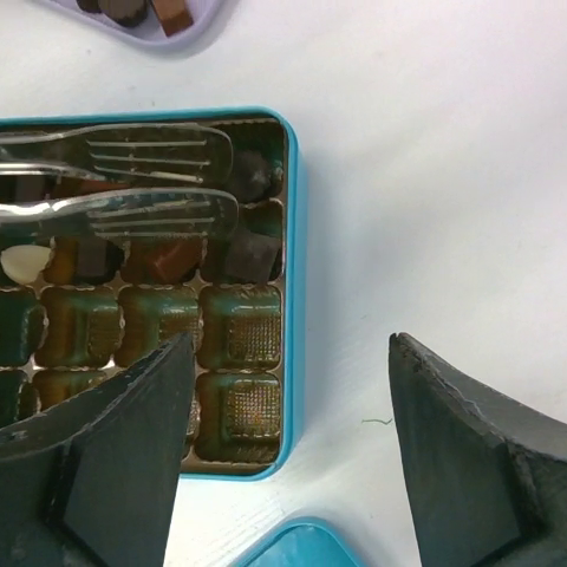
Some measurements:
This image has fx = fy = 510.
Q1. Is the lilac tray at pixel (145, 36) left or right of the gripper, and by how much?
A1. 3.8 inches to the left

